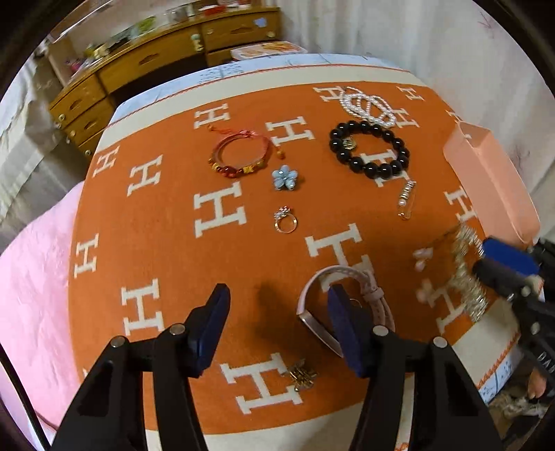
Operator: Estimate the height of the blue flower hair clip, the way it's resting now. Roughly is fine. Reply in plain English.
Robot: As it sits, the blue flower hair clip is 2 cm tall.
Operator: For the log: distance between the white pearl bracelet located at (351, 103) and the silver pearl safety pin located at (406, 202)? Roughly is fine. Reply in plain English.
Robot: The 3D distance between the white pearl bracelet located at (351, 103) and the silver pearl safety pin located at (406, 202) comes to 16 cm.
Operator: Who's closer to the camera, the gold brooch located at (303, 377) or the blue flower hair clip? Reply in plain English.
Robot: Between the blue flower hair clip and the gold brooch located at (303, 377), the nearer to the camera turns out to be the gold brooch.
